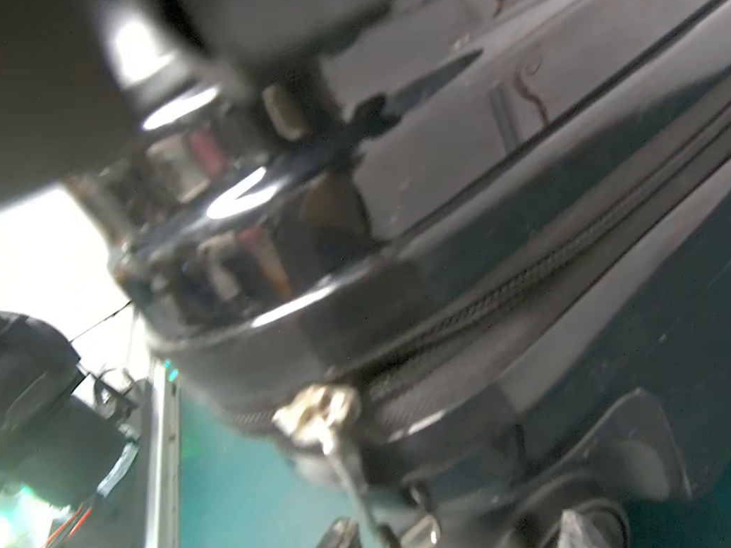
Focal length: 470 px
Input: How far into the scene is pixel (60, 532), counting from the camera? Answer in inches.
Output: 14 inches
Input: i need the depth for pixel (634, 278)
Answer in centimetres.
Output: 10 centimetres
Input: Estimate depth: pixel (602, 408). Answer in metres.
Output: 0.11 metres
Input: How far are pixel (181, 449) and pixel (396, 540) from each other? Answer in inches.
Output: 14 inches
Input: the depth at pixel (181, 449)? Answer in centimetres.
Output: 41 centimetres
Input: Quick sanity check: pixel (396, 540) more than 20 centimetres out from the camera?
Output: no
